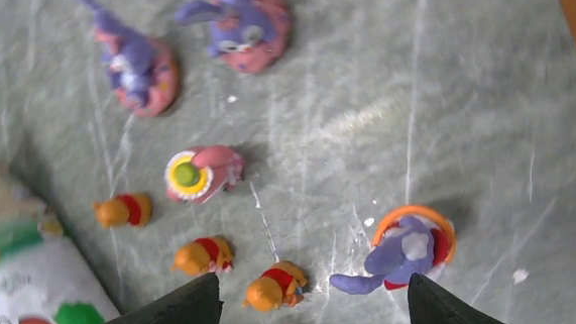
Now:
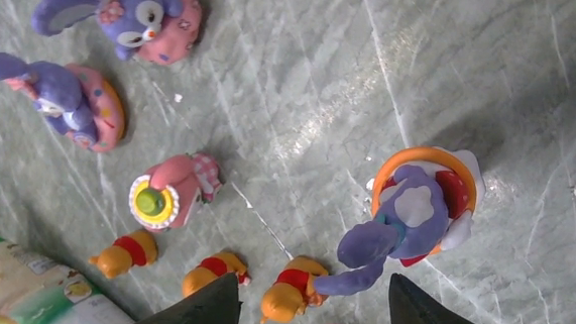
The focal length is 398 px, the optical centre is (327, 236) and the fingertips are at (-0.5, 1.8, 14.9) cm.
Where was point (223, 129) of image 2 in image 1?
[262, 137]
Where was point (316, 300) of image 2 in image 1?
[290, 301]
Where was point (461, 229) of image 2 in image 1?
[436, 274]
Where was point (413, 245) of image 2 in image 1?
[404, 274]
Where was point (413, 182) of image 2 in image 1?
[416, 229]
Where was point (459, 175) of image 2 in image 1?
[447, 234]
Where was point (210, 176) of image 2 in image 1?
[236, 170]
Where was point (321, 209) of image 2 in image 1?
[320, 228]
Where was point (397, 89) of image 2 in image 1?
[414, 159]
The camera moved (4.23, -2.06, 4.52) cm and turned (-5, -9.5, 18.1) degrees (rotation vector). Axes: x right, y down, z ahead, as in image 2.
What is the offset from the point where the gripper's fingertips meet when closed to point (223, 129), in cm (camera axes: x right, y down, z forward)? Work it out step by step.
Match in image 1: (262, 137)
Lens distortion: small
With the camera's turn undone = (262, 137) rotated by (5, 9.5, -18.1) degrees = (294, 117)
Disparity in x = 294 - 223 = 71 px
Pixels from centre = 294 - 327 = -33 px
Depth = (focal length · move right - pixels from centre · move ahead) / disparity = (398 · 4.23 - (-33) · 4.52) / 71 = (1683.54 - (-149.16)) / 71 = 1832.7 / 71 = 25.8 cm
Right of the camera = (x - centre x) · depth / focal length = (223 - 327) · 25.8 / 398 = -6.7 cm
Down from the camera = (y - centre y) · depth / focal length = (129 - 236) · 25.8 / 398 = -6.9 cm
Offset = (right, down, depth) - fingertips = (-6.7, -6.9, 25.8) - (-0.5, 1.8, 14.9) = (-6.2, -8.7, 10.9) cm
Between the fingers? no
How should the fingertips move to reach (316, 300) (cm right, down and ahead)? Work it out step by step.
Match in image 1: (290, 301)
Lens distortion: small
With the camera's turn undone = (290, 301) rotated by (5, 9.5, -18.1) degrees = (372, 264)
Disparity in x = 372 - 316 = 56 px
Pixels from centre = 372 - 327 = 45 px
Depth = (focal length · move right - pixels from centre · move ahead) / disparity = (398 · 4.23 - 45 · 4.52) / 56 = (1683.54 - 203.4) / 56 = 1480.14 / 56 = 26.4 cm
Right of the camera = (x - centre x) · depth / focal length = (316 - 327) · 26.4 / 398 = -0.7 cm
Down from the camera = (y - centre y) · depth / focal length = (300 - 236) · 26.4 / 398 = 4.2 cm
Offset = (right, down, depth) - fingertips = (-0.7, 4.2, 26.4) - (-0.5, 1.8, 14.9) = (-0.2, 2.4, 11.5) cm
Between the fingers? no
